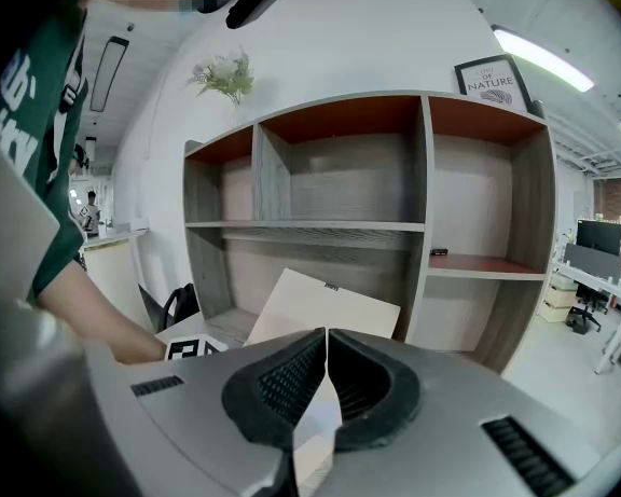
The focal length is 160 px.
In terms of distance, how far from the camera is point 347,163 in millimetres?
347

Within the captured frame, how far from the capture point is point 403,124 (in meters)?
0.247

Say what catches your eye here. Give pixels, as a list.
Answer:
- plant (225, 77)

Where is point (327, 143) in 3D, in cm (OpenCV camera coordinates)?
(3.7, -25.5, 35.5)

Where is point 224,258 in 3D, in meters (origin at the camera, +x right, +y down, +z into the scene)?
(-0.321, 0.036, 0.581)

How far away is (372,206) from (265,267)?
35.5 centimetres

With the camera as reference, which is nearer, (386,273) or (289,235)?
(386,273)

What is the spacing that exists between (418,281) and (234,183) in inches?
22.39

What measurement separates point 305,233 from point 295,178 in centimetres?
14.9

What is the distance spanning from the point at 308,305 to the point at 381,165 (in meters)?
0.362

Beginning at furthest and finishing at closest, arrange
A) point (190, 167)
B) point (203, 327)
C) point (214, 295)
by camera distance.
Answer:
point (214, 295)
point (203, 327)
point (190, 167)

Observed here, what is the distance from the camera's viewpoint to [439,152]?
25.8 cm

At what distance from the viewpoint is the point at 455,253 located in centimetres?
28.4

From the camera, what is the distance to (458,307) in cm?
29.6

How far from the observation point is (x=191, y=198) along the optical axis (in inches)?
17.76

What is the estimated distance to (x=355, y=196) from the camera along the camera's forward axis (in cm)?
35.7

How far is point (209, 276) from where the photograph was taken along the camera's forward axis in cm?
53.9

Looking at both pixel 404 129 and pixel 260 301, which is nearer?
pixel 404 129
